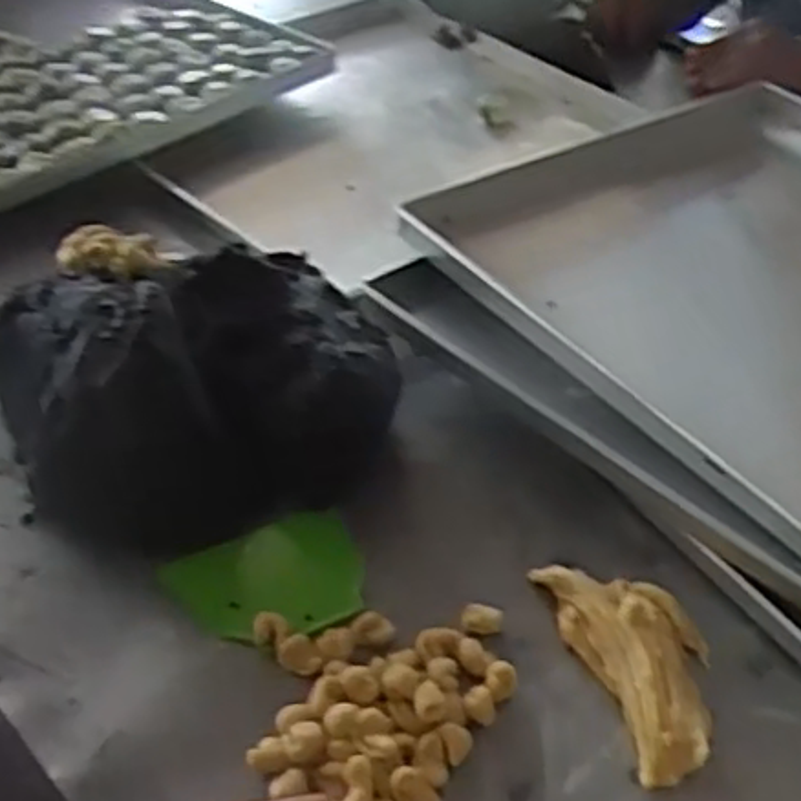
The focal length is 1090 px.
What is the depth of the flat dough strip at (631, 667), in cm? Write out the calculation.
Edges: (550, 565), (672, 786)
True span ≈ 16.4 cm
Span in the image = √((672 - 550)² + (786 - 565)²) = 252 px
Distance = focal length · true span / span in the image = 1090 · 16.4 / 252 = 70.9 cm
